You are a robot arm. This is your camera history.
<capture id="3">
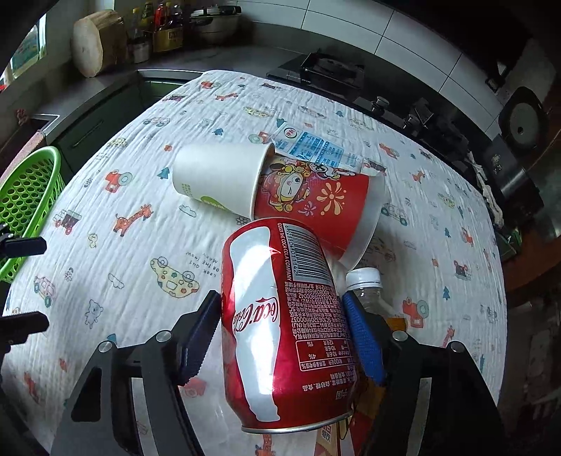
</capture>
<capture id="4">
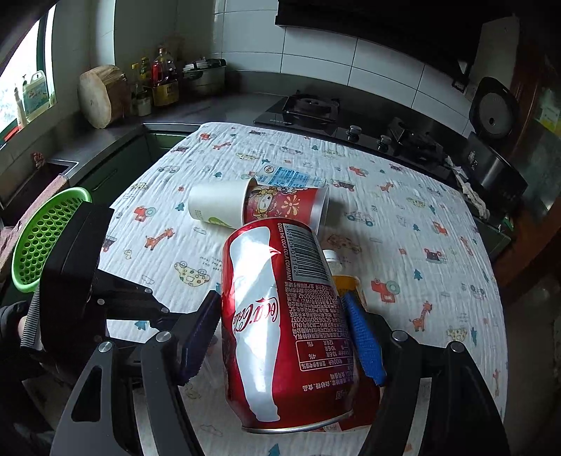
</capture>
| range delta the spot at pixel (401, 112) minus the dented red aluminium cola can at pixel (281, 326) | 699 mm |
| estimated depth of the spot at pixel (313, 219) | 222 mm |
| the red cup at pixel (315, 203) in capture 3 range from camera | 150 mm |
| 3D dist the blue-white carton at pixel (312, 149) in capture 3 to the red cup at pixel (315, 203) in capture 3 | 102 mm |
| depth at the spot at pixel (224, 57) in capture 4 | 790 mm |
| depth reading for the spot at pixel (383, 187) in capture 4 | 411 mm |
